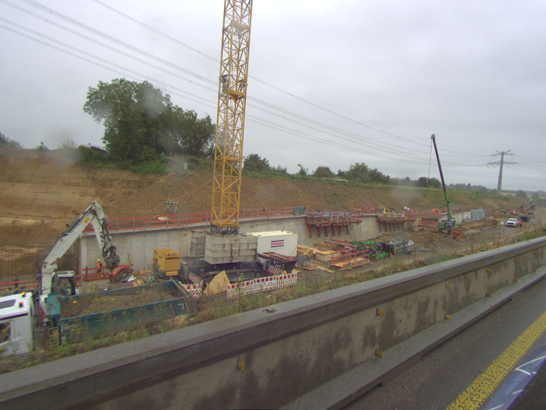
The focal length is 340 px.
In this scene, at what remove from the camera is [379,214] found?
206 ft

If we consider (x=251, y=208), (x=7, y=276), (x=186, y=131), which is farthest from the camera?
(x=186, y=131)

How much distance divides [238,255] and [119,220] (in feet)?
52.0

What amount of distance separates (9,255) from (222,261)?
939 inches

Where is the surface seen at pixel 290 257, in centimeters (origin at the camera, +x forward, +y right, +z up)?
(2987, 152, -446)

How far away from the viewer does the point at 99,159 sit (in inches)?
2126

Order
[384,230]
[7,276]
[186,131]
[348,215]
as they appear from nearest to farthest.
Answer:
[7,276], [348,215], [384,230], [186,131]

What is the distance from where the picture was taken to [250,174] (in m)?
56.9

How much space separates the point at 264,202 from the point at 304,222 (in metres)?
6.48

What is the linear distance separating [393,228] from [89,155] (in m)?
55.9

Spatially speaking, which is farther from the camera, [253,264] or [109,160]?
[109,160]

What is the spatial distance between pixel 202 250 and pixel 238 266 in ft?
10.3

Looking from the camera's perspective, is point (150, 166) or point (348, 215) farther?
point (348, 215)

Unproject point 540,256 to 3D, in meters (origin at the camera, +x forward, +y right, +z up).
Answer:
(7.22, 5.44, -1.00)

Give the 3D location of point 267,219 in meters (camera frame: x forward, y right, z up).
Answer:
(44.68, -0.75, -1.81)

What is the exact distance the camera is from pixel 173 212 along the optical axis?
39540 millimetres

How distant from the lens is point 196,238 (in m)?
26.9

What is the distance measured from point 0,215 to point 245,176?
111 ft

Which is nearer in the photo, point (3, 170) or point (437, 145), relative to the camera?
point (3, 170)

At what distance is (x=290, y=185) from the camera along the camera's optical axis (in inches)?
2398

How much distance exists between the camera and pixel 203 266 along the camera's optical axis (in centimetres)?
2583

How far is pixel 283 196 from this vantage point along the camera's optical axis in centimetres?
5497

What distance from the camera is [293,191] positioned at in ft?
193
